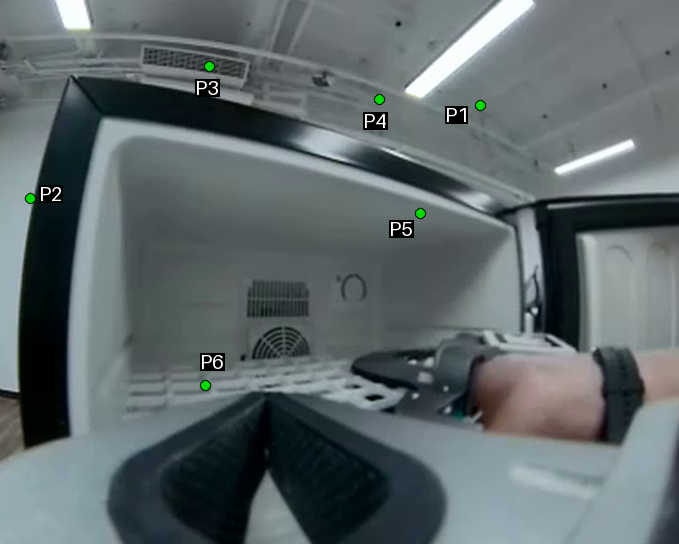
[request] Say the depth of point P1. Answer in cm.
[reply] 313 cm
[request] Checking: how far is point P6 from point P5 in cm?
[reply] 23 cm
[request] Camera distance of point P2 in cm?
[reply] 141 cm
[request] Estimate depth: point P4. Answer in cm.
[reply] 277 cm
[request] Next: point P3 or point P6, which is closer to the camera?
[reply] Point P6
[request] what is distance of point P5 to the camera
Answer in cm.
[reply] 23 cm
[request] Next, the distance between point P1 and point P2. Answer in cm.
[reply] 506 cm
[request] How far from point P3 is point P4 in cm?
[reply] 182 cm
